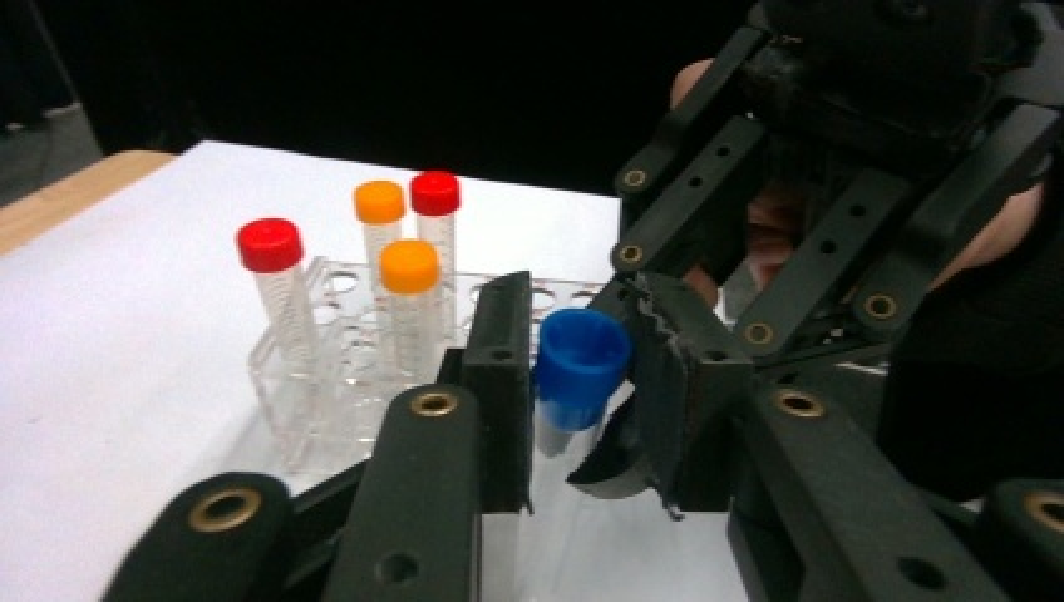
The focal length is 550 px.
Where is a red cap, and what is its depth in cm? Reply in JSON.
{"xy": [267, 239], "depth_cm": 18.9}
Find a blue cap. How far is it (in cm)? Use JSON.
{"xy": [585, 344], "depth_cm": 10.4}
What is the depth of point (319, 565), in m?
0.06
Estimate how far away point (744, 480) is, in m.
0.07
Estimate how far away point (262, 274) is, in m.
0.19
